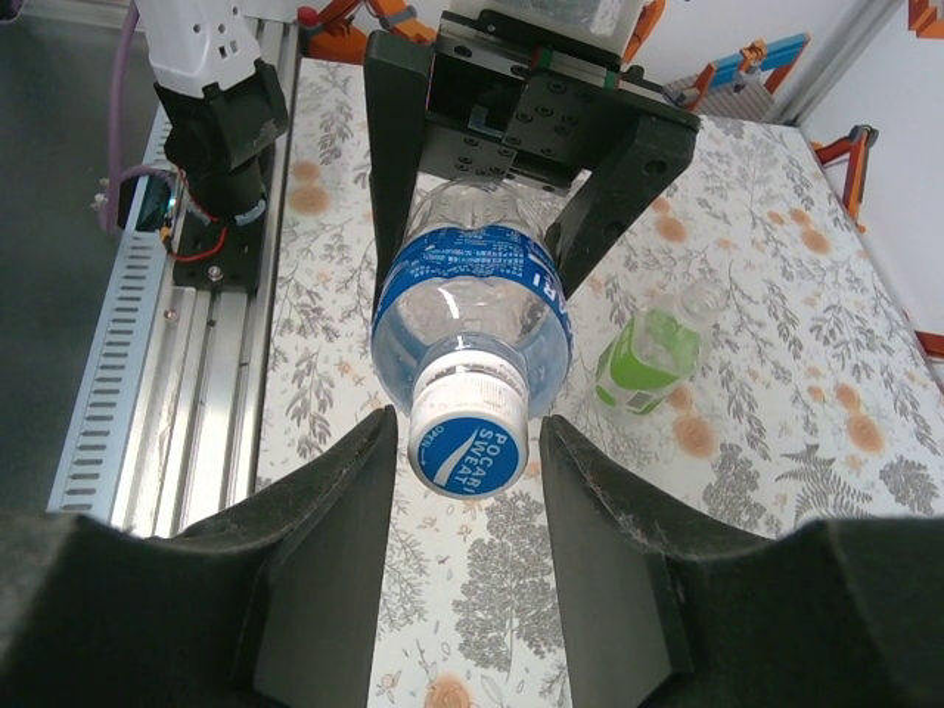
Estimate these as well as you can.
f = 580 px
Considering only the white cap seen at (x=466, y=446) and the green bottle seen at (x=664, y=345), is the white cap seen at (x=466, y=446) in the foreground or the background?
=> the foreground
If the white cap seen at (x=466, y=446) and the green bottle seen at (x=664, y=345) traded places, would the white cap seen at (x=466, y=446) end up to the right or left of the green bottle seen at (x=664, y=345)?
=> right
If the green bottle seen at (x=664, y=345) is going to bump into the white cap seen at (x=466, y=446) by moving sideways, it has to move which way in the picture, right or left?
=> left
If this photo were converted to a disparity image with closer points shown lighter, which would be darker, the white cap seen at (x=466, y=446) or the green bottle seen at (x=664, y=345)?
=> the green bottle
